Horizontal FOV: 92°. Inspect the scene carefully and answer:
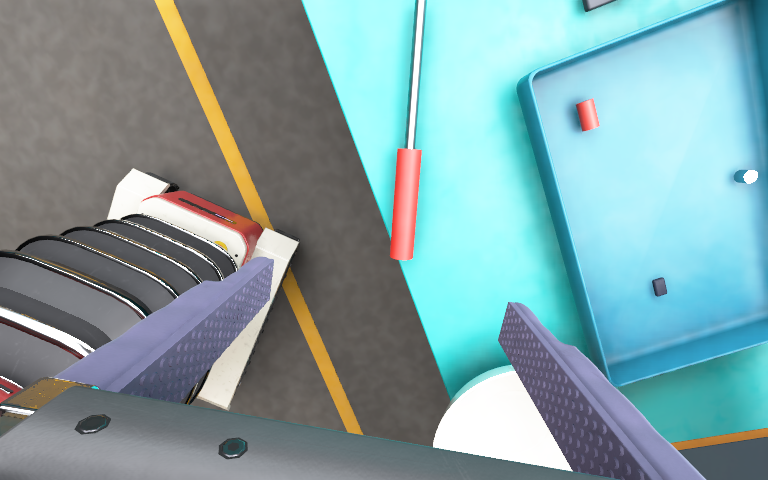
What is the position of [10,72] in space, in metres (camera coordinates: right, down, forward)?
(-1.098, -0.492, 1.099)

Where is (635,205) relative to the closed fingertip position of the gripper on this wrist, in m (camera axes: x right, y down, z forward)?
(0.233, -0.065, 0.143)

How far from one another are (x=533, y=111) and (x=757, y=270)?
0.911 ft

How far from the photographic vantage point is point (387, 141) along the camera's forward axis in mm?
344

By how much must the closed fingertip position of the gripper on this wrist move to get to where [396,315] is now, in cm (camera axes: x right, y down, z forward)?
(3.9, 21.7, 103.4)

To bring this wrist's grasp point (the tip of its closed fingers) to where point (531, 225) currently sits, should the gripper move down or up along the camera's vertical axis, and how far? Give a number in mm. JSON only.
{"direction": "up", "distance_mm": 47}

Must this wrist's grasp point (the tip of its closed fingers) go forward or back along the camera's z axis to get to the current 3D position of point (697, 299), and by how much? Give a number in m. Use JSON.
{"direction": "forward", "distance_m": 0.162}

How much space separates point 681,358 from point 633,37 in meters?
0.29

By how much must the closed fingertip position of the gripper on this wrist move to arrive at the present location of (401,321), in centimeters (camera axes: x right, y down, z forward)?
(5.6, 23.8, 103.8)

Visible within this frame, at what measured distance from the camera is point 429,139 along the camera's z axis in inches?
13.49

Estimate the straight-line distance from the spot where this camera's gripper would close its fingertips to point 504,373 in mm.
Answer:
191

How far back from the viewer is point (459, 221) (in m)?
0.36

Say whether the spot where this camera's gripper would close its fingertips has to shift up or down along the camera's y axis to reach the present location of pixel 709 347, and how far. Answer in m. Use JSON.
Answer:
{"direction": "down", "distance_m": 0.070}

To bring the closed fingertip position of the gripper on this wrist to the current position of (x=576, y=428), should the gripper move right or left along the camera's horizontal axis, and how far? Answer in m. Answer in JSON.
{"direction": "right", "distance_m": 0.062}

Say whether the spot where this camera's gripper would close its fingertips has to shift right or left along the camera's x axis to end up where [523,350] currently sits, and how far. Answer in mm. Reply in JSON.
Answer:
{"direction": "right", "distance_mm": 63}

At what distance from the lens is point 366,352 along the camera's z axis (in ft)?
4.17

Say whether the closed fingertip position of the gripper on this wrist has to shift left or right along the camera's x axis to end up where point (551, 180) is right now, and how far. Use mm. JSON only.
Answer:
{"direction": "right", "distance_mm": 141}

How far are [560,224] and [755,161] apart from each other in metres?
0.19

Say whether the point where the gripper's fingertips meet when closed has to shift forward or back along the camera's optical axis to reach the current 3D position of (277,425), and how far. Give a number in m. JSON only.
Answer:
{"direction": "back", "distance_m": 0.135}

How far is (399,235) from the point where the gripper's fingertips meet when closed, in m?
0.14
